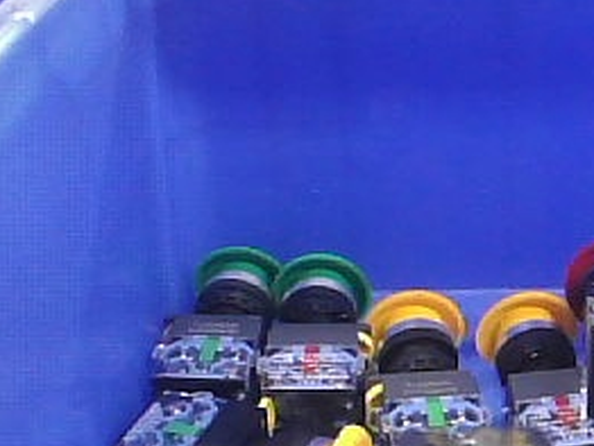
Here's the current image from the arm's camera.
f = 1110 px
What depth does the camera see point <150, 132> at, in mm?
It's about 416 millimeters away.

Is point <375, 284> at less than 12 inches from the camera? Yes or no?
No.

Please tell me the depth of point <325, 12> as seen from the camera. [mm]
It's about 416 millimeters away.

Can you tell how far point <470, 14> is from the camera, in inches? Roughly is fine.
The camera is 16 inches from point <470, 14>.

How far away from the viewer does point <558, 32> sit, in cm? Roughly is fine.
Approximately 41 centimeters.

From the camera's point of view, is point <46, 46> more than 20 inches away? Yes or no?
No.

